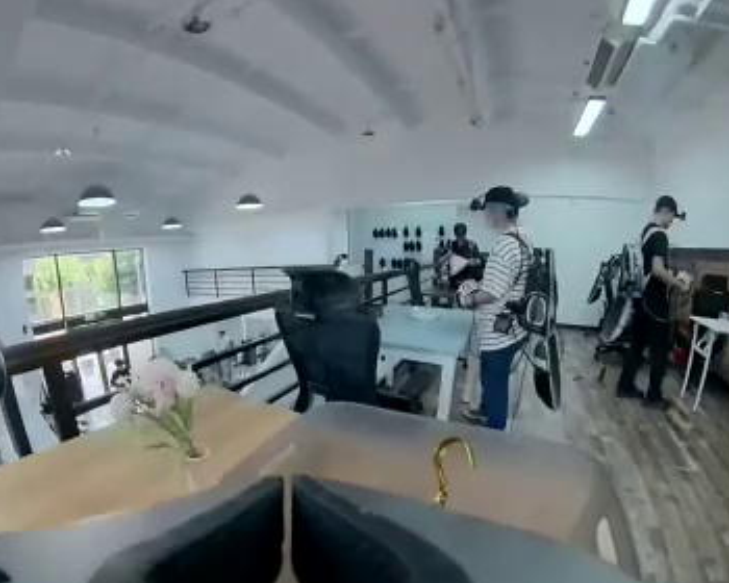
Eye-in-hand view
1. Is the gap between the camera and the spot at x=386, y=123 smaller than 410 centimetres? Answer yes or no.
no
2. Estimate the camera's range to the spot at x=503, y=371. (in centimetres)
about 181.8 centimetres
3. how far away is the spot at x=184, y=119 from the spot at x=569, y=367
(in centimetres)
about 630.9 centimetres
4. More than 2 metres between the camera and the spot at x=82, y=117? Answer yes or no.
yes
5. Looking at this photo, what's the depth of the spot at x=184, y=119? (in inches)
about 164.5 inches
